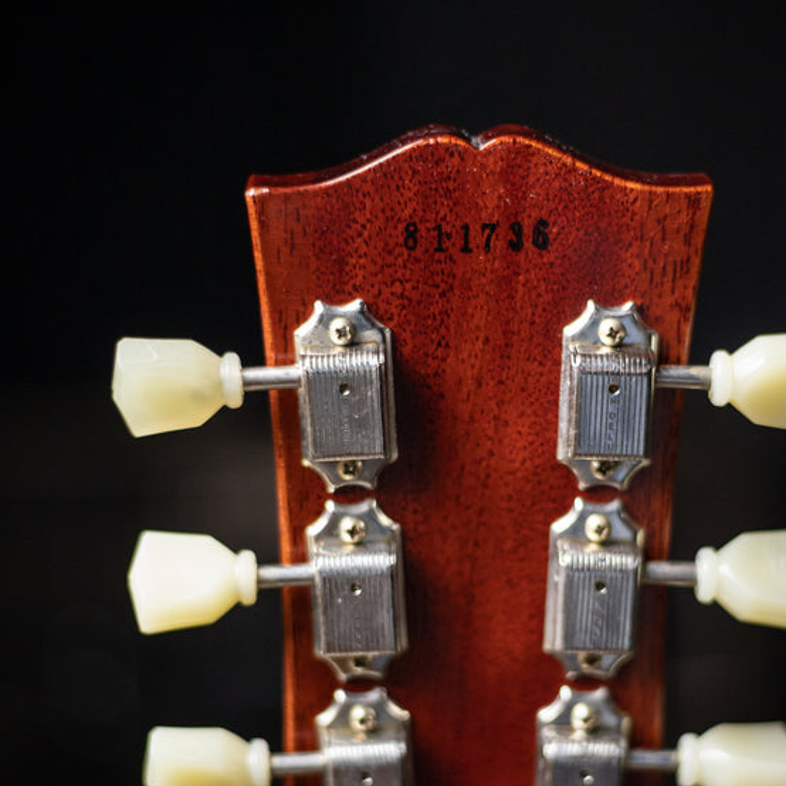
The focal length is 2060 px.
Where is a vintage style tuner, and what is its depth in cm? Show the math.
Location: (317, 378)
Opposite edges: (112, 378), (392, 399)
Size in the image = √((392 - 112)² + (399 - 378)²) = 281 px
Physical size ≈ 4.8 cm
Depth = focal length · physical size / size in the image = 2060 · 4.8 / 281 = 35.2 cm
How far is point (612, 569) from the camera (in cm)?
36.6
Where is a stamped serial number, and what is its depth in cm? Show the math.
Location: (477, 237)
Opposite edges: (403, 239), (548, 234)
Size in the image = √((548 - 403)² + (239 - 234)²) = 145 px
Physical size ≈ 2.5 cm
Depth = focal length · physical size / size in the image = 2060 · 2.5 / 145 = 35.5 cm
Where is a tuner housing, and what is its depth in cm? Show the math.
Location: (345, 395)
Opposite edges: (339, 305), (351, 485)
Size in the image = √((351 - 339)² + (485 - 305)²) = 180 px
Physical size ≈ 3.1 cm
Depth = focal length · physical size / size in the image = 2060 · 3.1 / 180 = 35.5 cm
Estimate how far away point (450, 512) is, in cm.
37.3
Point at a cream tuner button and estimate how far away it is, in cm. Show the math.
Location: (172, 383)
Opposite edges: (112, 385), (241, 382)
Size in the image = √((241 - 112)² + (385 - 382)²) = 129 px
Physical size ≈ 2.3 cm
Depth = focal length · physical size / size in the image = 2060 · 2.3 / 129 = 36.7 cm
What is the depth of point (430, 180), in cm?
35.3
